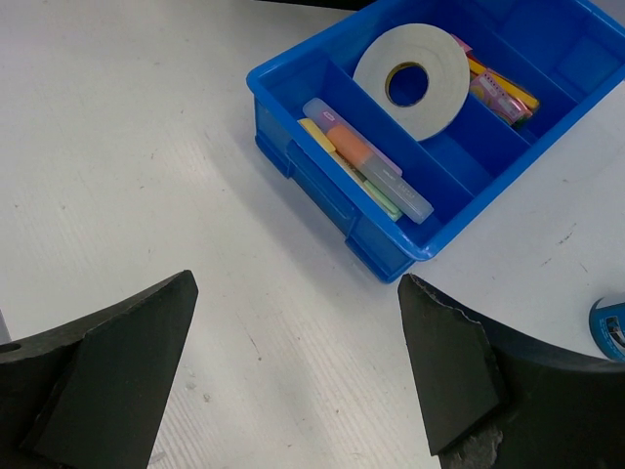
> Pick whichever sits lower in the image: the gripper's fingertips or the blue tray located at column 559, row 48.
The gripper's fingertips
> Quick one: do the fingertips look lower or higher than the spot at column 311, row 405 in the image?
Higher
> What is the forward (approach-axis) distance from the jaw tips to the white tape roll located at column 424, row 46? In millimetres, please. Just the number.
276
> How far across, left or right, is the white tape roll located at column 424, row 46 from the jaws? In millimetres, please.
106 to the right
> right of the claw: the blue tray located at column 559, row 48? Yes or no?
Yes
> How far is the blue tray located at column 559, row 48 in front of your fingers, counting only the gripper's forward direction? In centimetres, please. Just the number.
34.4
